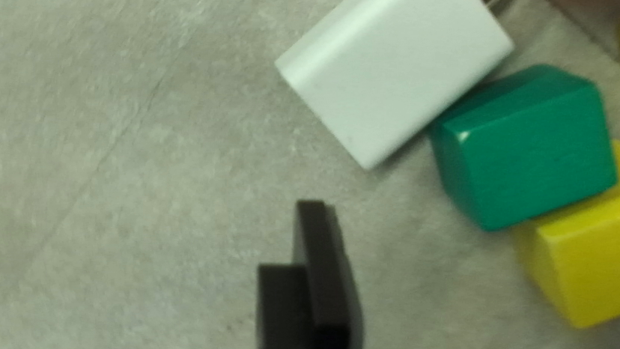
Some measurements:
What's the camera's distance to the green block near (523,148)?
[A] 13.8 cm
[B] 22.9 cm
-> B
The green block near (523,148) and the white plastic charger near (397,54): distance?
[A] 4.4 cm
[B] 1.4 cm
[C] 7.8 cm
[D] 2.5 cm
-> A
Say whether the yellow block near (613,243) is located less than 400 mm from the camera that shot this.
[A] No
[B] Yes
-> B
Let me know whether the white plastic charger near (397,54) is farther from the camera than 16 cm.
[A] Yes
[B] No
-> A
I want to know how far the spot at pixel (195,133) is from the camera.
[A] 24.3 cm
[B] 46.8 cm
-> A
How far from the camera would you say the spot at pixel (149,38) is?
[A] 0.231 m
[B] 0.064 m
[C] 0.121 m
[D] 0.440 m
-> A
